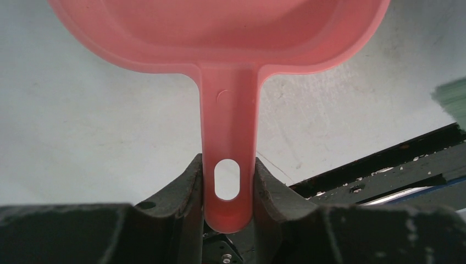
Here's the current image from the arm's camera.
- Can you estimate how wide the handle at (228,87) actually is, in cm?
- 2.5 cm
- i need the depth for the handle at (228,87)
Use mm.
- 102 mm
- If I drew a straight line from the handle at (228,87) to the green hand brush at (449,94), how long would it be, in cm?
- 24.1 cm
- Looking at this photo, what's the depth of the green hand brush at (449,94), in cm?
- 22.4 cm
